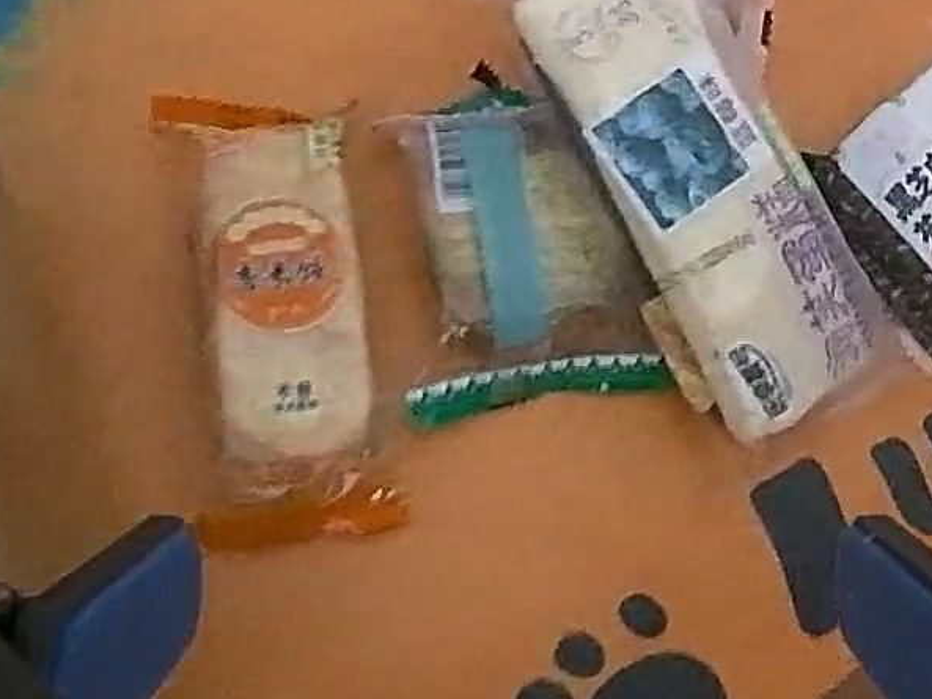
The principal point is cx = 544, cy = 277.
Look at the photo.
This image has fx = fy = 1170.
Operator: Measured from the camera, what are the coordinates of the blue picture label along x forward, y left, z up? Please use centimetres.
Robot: (25.8, -3.7, 2.0)
